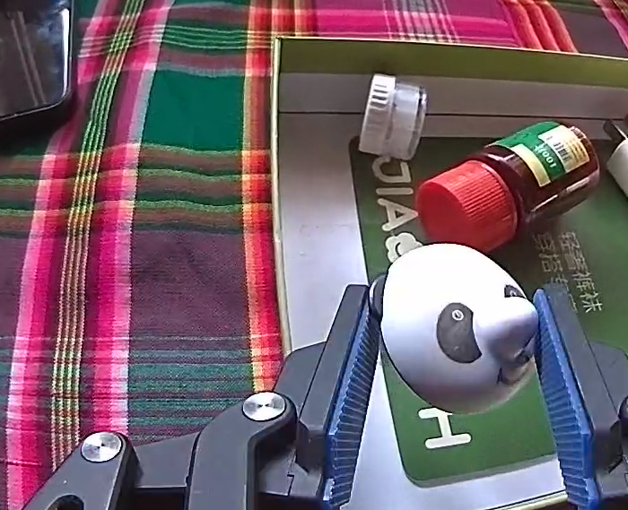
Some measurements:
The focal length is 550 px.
Compute the depth of the point at (404, 479) in camera coordinates. Answer: I'd say 13.6 cm.
Tell me how far into the scene the point at (40, 245) sits, measured from the camera. Answer: About 16.7 cm.
Please tell me whether the point at (264, 407) or the point at (606, 246) is farther from the camera. Answer: The point at (606, 246) is the farther one.
Camera distance of the point at (113, 158)? Answer: It's roughly 18.2 cm from the lens.
Please tell me the depth of the point at (153, 282) as seen from the camera. Answer: About 16.4 cm from the camera.
What's the depth to the point at (383, 487)? Answer: Depth: 13.5 cm.
How far apart, point to point, are the point at (383, 487) and the point at (153, 282)? Answer: Best guess: 8.7 cm.
Tell me how far it is between the point at (264, 407) and the point at (40, 245). Answer: Somewhere around 11.7 cm.
